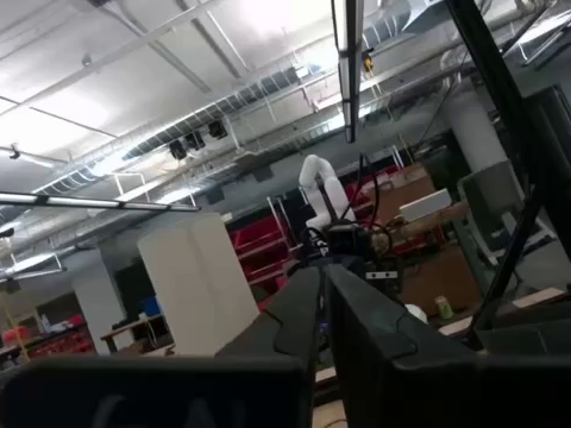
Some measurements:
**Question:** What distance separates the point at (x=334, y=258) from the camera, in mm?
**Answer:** 611

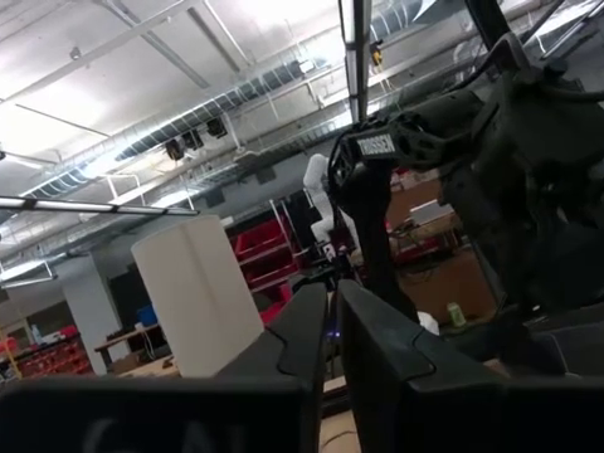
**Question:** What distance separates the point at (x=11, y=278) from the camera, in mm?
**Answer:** 4901

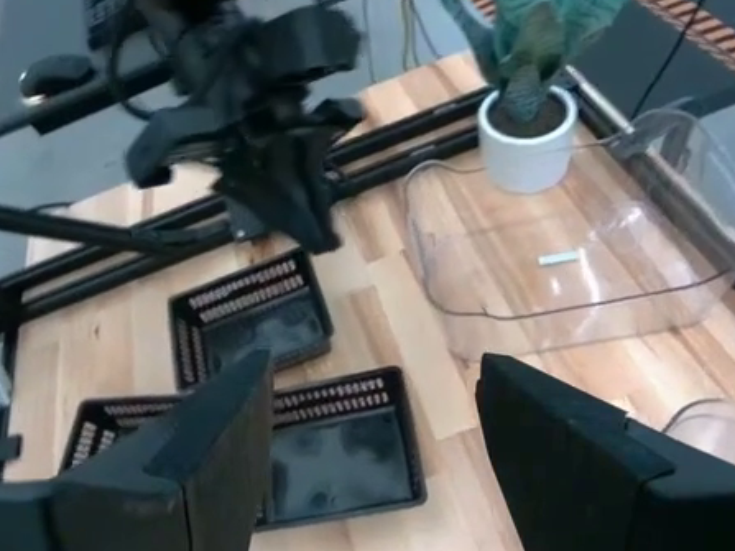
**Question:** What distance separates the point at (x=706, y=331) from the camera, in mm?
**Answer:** 482

